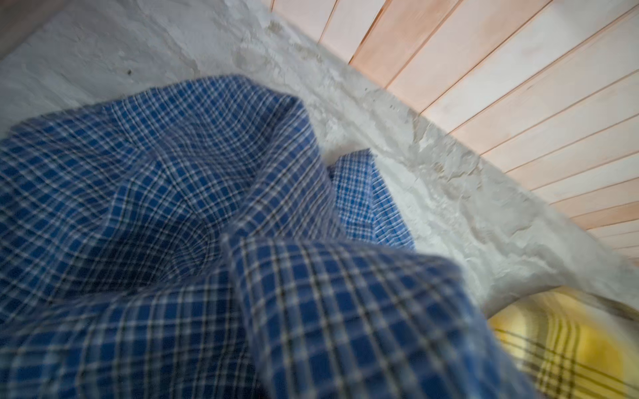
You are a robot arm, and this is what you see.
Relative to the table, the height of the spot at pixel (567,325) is 47 millimetres.
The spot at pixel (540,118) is 70 millimetres above the table.
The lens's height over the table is 185 millimetres.
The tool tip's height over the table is 88 millimetres.
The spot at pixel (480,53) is 80 millimetres above the table.
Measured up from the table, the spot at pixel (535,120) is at 65 millimetres.
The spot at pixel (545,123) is 70 millimetres above the table.
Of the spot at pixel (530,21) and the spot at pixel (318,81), the spot at pixel (318,81) is lower.
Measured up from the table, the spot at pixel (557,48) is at 124 millimetres.
